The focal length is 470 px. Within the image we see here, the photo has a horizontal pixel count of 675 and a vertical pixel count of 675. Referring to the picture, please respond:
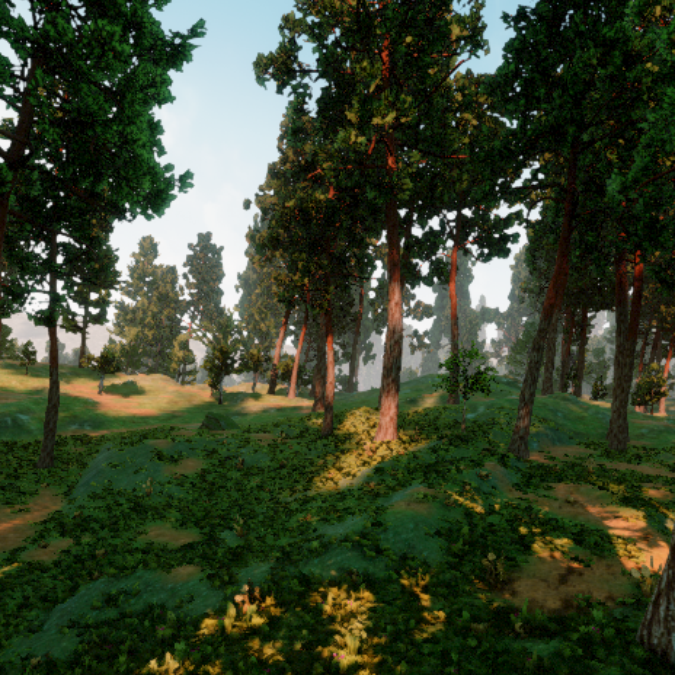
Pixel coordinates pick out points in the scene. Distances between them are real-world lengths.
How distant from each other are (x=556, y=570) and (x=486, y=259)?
3842cm

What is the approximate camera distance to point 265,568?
12208 mm

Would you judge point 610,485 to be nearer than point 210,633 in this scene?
No

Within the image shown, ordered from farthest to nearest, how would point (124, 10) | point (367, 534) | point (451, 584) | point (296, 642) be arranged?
1. point (124, 10)
2. point (367, 534)
3. point (451, 584)
4. point (296, 642)

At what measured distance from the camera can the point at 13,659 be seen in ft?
35.4

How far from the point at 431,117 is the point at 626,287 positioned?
2010 cm

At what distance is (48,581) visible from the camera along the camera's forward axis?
1463 centimetres

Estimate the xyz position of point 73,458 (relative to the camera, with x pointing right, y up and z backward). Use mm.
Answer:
(-16582, -7770, -28731)

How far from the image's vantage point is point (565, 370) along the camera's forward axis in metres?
59.7

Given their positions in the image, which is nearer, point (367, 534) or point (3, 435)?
point (367, 534)

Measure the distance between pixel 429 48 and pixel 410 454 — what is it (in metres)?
25.3

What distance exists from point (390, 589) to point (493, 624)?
9.08 feet

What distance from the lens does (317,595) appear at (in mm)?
10751

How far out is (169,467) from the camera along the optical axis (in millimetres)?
24843

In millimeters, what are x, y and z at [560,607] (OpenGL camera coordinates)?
(4776, -5798, -9394)

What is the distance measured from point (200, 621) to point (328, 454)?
668 inches

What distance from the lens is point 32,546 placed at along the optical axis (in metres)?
17.6

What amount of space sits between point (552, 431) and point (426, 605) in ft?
90.1

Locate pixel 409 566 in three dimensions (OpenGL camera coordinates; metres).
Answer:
(1.87, -5.99, -11.53)

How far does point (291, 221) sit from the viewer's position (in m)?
33.7

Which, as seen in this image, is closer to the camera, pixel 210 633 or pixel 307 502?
pixel 210 633

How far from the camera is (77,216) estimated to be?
85.9 ft

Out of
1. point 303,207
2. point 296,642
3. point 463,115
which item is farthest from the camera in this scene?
point 463,115
